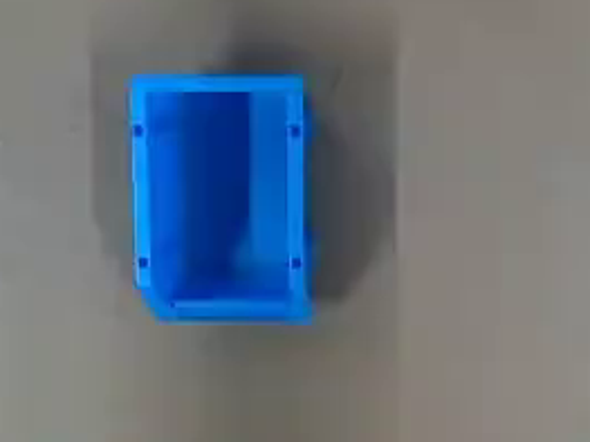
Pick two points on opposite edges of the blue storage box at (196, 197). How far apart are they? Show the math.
Real span ~ 11.2 cm
Endpoints: (132, 199), (302, 195)
Apparent span = sqrt((302 - 132)**2 + (199 - 195)**2) = 170 px
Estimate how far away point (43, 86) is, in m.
0.640
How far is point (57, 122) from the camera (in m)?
0.643
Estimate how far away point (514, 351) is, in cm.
65.7
